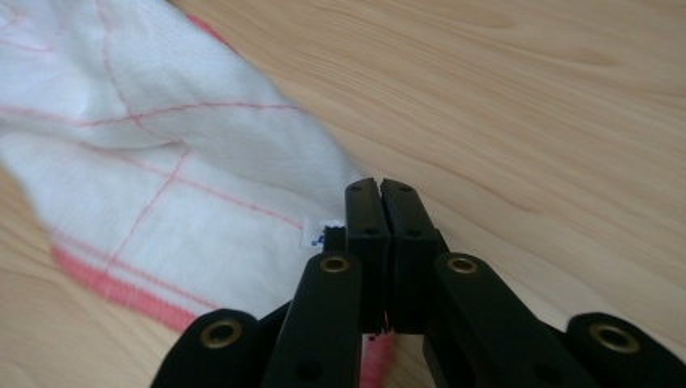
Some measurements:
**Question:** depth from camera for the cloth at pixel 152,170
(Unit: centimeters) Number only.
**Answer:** 13

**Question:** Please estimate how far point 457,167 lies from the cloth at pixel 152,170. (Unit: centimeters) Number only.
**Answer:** 12

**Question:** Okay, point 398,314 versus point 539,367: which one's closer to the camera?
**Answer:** point 539,367

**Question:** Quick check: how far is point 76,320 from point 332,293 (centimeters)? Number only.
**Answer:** 10

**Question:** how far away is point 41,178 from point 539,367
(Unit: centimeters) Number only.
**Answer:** 17

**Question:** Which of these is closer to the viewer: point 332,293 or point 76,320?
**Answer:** point 332,293

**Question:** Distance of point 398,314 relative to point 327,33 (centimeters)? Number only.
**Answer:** 15

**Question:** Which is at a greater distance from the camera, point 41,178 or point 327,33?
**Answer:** point 327,33

